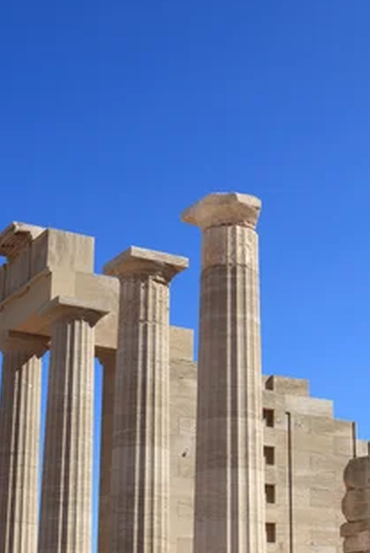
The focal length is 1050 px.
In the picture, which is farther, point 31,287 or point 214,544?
point 31,287

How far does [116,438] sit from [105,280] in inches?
206

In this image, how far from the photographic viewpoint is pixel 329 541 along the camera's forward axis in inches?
1003

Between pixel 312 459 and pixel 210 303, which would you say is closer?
pixel 210 303

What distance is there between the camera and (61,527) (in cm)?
2224

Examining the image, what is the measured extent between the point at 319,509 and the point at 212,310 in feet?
31.8

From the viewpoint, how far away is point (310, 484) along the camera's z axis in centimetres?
2563

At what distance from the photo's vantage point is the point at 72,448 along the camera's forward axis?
2278 cm

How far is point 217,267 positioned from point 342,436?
1027cm

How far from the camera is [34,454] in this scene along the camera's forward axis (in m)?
25.6

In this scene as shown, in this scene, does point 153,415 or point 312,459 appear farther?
point 312,459

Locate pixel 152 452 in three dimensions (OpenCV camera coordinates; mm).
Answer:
(-637, 3381, 20032)

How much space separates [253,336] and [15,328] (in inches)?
385

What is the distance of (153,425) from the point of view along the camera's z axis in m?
20.1

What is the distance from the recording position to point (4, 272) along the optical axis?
2737 cm

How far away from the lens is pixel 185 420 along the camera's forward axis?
24.4 metres

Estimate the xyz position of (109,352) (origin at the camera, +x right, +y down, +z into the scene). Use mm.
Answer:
(-1909, 1940, 26597)

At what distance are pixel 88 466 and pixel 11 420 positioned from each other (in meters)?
3.51

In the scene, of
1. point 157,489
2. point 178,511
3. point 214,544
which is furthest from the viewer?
point 178,511

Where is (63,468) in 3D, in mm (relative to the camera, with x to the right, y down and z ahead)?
(-2639, 4157, 22635)

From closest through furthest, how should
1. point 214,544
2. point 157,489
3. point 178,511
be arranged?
point 214,544 < point 157,489 < point 178,511

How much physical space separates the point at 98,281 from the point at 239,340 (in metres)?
7.50

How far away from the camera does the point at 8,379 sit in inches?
1031
